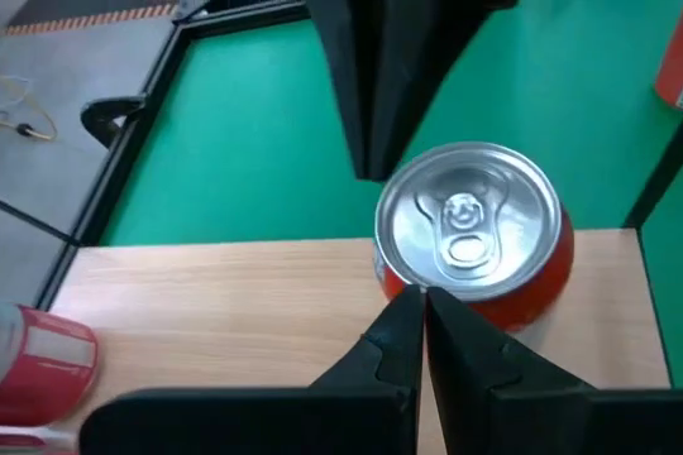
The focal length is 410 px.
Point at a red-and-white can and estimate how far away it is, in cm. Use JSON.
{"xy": [37, 348], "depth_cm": 23.0}
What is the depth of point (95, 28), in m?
2.445
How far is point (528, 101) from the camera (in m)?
0.345
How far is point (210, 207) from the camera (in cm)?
37.4
